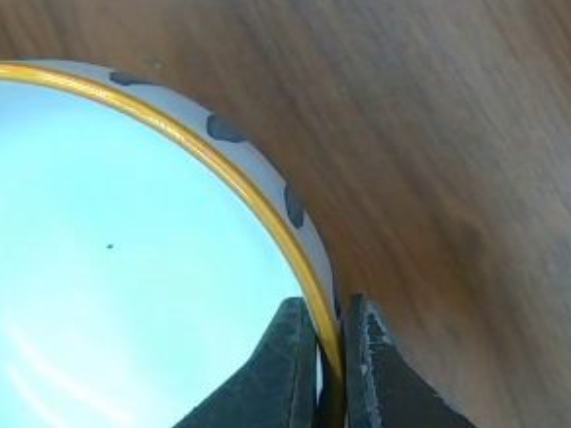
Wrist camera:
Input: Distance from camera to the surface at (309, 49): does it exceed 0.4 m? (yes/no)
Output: no
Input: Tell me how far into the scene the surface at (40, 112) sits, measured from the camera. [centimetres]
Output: ~15.1 cm
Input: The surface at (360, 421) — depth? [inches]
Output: ~3.4 in
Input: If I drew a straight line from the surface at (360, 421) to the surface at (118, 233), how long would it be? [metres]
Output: ~0.093 m
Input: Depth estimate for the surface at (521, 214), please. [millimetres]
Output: ~248 mm
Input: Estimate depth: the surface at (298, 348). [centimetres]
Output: ~11.3 cm
